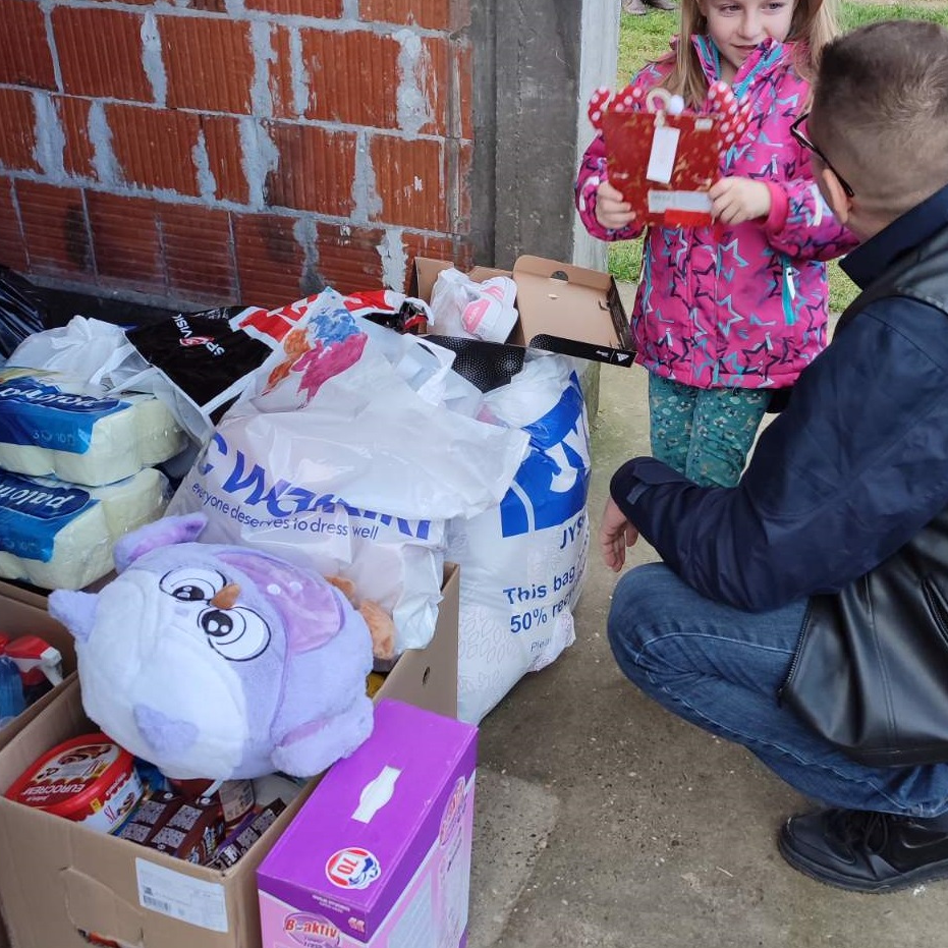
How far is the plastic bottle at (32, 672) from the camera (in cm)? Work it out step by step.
Edge pixels: (18, 637), (44, 695)
Real size ≈ 10.1 cm
Size in the image = √((44 - 18)² + (695 - 637)²) = 64 px
Focal length ≈ 1070 px
Depth = focal length × real size / size in the image = 1070 × 10.1 / 64 = 168.9 cm
